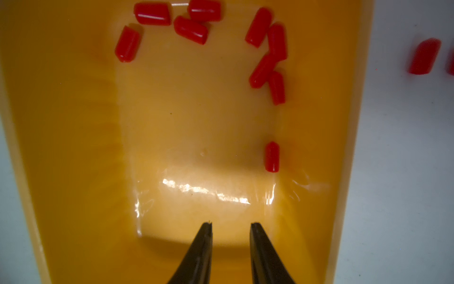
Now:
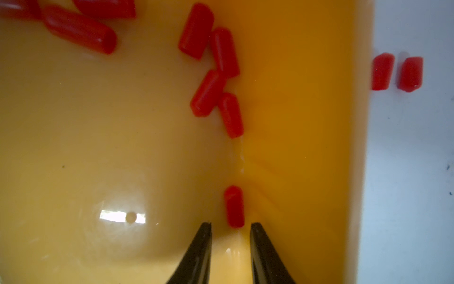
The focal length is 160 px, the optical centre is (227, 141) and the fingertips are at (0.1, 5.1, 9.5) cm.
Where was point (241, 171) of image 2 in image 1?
[279, 131]
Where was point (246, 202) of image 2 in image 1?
[281, 155]
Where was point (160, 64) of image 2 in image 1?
[233, 51]
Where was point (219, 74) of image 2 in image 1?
[271, 58]
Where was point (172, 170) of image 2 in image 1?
[232, 124]
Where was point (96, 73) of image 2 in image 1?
[195, 57]
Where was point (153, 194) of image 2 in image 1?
[219, 139]
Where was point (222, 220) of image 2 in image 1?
[262, 164]
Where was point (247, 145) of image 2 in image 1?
[287, 111]
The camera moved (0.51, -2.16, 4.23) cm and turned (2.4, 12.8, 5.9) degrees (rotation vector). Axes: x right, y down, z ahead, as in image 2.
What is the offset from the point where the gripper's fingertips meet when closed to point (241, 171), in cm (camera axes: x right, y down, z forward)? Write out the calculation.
Match in image 1: (279, 131)
Lens distortion: small, but non-square pixels can throw off triangulation
Depth by eye: about 10.1 cm
Right of the camera = (x - centre x) * depth / focal length = (241 - 227) * 10.1 / 160 = 0.9 cm
Down from the camera = (y - centre y) * depth / focal length = (171 - 141) * 10.1 / 160 = 1.9 cm
Offset = (right, down, depth) - fingertips = (0.9, 1.9, 10.1) - (0.1, 5.1, 9.5) = (0.8, -3.2, 0.6) cm
Between the fingers? no
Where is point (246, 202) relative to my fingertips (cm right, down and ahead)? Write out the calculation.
Match in image 1: (281, 155)
Lens distortion: small
Corrected for the turn = (281, 155) rotated by (-2.4, -12.8, -5.9) degrees = (245, 157)
Parallax in y = 157 - 202 = -45 px
Pixels from centre = 157 - 141 = 16 px
Depth = (focal length * move down - pixels from centre * move ahead) / parallax = (160 * (-2.16) - 16 * 4.23) / (-45) = (-345.6 - 67.68) / (-45) = -413.28 / (-45) = 9.2 cm
Right of the camera: about 1.1 cm
Down from the camera: about 3.3 cm
Offset = (right, down, depth) - fingertips = (1.1, 3.3, 9.2) - (0.1, 5.1, 9.5) = (1.0, -1.8, -0.3) cm
Between the fingers? maybe
